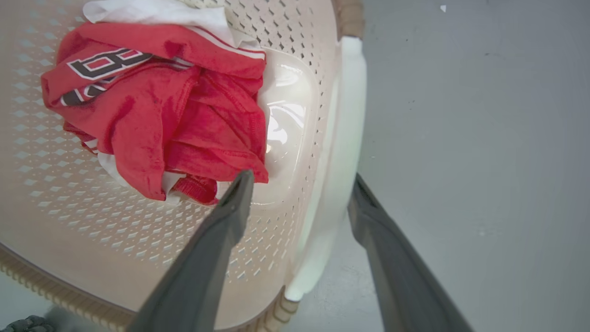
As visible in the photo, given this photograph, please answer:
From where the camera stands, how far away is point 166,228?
23.0 centimetres

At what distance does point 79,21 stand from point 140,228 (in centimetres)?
21.9

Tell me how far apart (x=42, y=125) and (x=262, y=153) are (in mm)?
229

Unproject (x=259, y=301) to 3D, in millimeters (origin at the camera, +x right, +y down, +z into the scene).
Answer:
(-20, 86, 138)

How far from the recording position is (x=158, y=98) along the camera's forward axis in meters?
0.209

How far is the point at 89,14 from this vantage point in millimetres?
208

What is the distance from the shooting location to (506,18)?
21.7 cm

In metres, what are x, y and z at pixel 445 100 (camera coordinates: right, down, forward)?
(0.163, -0.067, 0.239)

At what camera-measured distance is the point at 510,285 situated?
0.821 ft

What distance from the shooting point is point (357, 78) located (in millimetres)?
97

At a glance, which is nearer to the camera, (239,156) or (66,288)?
(66,288)

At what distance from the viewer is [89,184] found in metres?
0.259

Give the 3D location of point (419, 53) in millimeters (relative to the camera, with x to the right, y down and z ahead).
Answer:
(134, -115, 237)

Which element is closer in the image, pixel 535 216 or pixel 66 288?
pixel 66 288

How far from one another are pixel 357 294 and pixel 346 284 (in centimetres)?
1.9

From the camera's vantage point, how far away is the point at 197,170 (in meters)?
0.231

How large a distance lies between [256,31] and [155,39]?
9.1cm

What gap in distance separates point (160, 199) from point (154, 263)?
0.273 feet

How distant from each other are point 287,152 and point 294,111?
4.8cm

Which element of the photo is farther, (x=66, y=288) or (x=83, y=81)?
(x=83, y=81)

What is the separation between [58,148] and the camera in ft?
0.792
